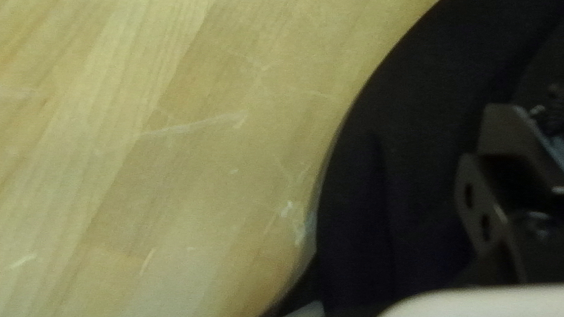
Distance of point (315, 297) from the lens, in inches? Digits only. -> 10.7
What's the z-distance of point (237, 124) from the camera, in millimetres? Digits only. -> 231
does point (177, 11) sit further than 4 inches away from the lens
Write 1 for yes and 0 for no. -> 1
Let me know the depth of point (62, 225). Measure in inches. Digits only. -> 8.1
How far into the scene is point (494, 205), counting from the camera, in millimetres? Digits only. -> 128
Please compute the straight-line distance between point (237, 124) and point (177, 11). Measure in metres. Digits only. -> 0.047
